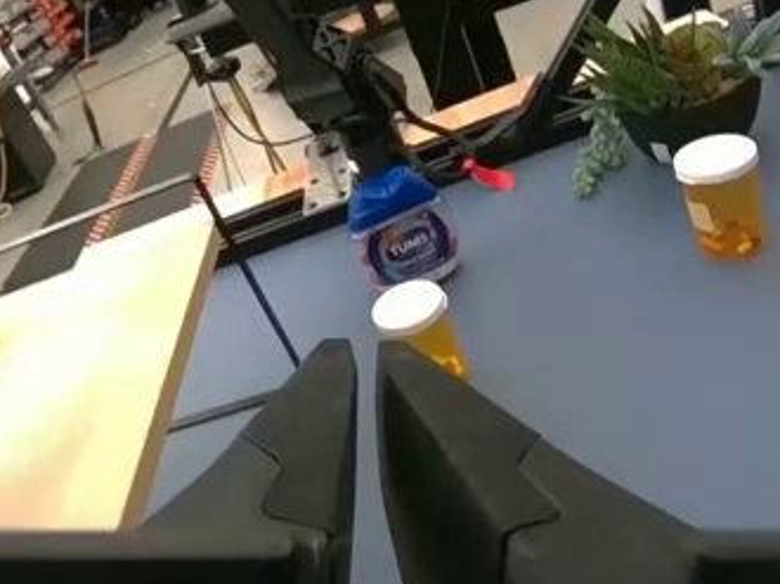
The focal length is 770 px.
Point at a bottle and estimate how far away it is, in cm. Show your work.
Location: (400, 223)
Opposite edges: (358, 245), (448, 211)
Apparent size = sqrt((448 - 358)**2 + (245 - 211)**2) = 96 px
Physical size ~ 7.1 cm
Distance = focal length * physical size / apparent size = 770 * 7.1 / 96 = 56.9 cm
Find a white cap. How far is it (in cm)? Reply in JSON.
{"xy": [717, 159], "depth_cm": 45.5}
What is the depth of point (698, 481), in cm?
35.6
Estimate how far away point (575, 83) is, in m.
0.646
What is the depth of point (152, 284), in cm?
44.1
